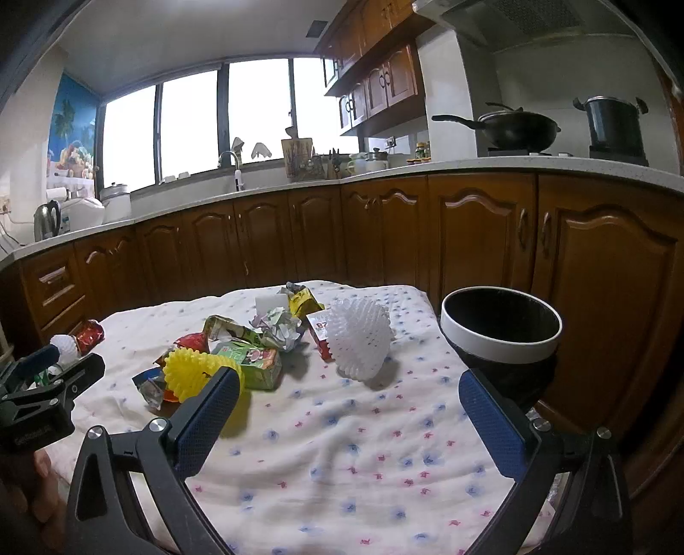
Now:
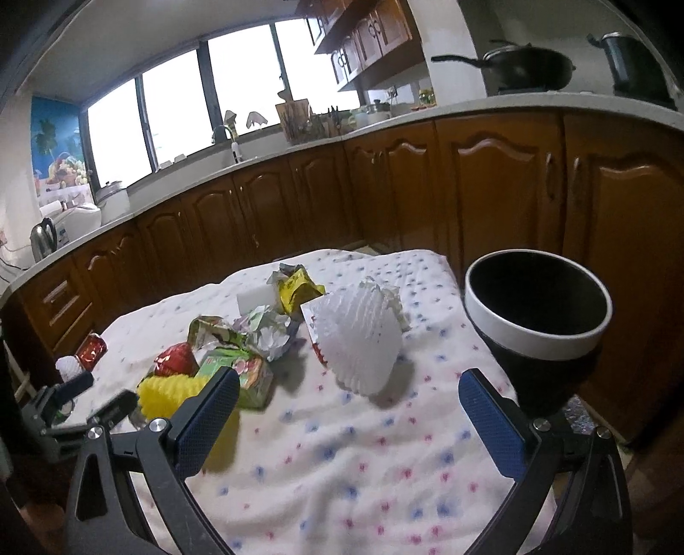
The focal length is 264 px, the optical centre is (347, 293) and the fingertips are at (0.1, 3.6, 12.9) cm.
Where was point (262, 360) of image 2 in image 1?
[276, 350]
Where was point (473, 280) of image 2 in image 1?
[448, 306]
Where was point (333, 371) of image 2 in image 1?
[336, 363]
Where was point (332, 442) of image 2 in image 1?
[336, 410]
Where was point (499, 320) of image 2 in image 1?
[469, 333]
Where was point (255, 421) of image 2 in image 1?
[266, 398]
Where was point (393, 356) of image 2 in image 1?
[383, 356]
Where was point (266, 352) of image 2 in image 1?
[283, 342]
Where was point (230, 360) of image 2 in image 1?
[245, 349]
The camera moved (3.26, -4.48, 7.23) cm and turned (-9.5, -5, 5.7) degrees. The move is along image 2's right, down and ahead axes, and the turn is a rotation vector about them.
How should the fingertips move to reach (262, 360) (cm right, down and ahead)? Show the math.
Same point in image 1: (276, 350)
Lens distortion: small
With the camera's turn undone = (276, 350) rotated by (9.5, 5, -5.7) degrees = (305, 310)
Parallax in y = 310 − 360 = -50 px
Pixels from centre = 310 − 293 = 17 px
Depth = (focal length × move down − pixels from centre × move ahead) / parallax = (264 × (-4.48) − 17 × 7.23) / (-50) = (-1182.72 − 122.91) / (-50) = -1305.63 / (-50) = 26.1 cm
Right of the camera ≈ -8.9 cm
Down from the camera ≈ 7.0 cm
From the fingertips = (right, down, depth) − fingertips = (-8.9, 7.0, 26.1) − (0.1, 3.6, 12.9) = (-9.0, 3.4, 13.2) cm
Between the fingers? no
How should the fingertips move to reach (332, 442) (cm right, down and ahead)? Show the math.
Same point in image 1: (336, 410)
Lens distortion: too large to triangulate
Estimated depth ≈ 18.9 cm
Right of the camera ≈ -1.2 cm
Down from the camera ≈ 12.0 cm
From the fingertips = (right, down, depth) − fingertips = (-1.2, 12.0, 18.9) − (0.1, 3.6, 12.9) = (-1.3, 8.4, 6.0) cm
Between the fingers? no
